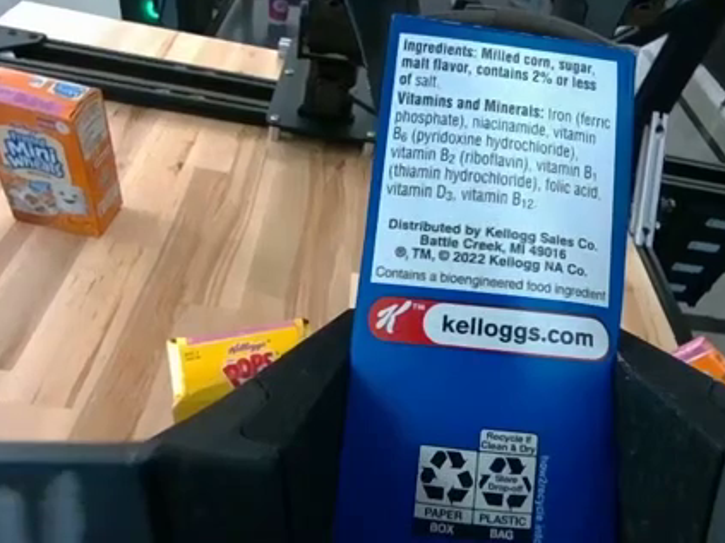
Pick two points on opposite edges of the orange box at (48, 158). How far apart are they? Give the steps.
True size ≈ 12.6 cm
Endpoints: (30, 73), (63, 228)
Size in the image = √((63 - 30)² + (228 - 73)²) = 158 px
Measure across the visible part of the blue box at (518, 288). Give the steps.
True size ≈ 4.1 cm
Endpoints: (361, 278), (621, 296)
Size in the image = √((621 - 361)² + (296 - 278)²) = 261 px
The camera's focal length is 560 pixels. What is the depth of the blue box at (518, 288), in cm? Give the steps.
Depth = focal length · true size / size in the image = 560 · 4.1 / 261 = 8.8 cm
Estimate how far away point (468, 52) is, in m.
0.091
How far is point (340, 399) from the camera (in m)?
0.081
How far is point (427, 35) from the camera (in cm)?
9.2
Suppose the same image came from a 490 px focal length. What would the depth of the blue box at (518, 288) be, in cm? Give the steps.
Depth = focal length · true size / size in the image = 490 · 4.1 / 261 = 7.7 cm
